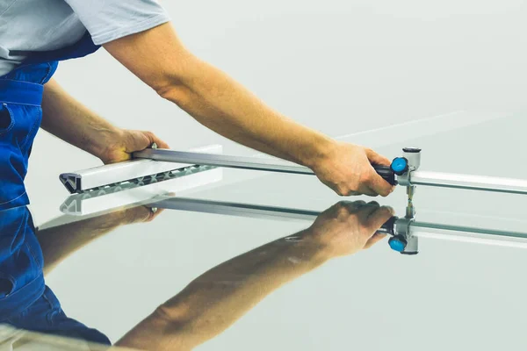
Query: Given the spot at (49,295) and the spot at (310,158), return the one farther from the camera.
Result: spot at (310,158)
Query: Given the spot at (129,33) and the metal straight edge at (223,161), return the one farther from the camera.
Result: metal straight edge at (223,161)
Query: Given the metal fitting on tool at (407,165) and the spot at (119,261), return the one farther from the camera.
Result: metal fitting on tool at (407,165)
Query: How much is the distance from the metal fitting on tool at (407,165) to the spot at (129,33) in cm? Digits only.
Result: 44
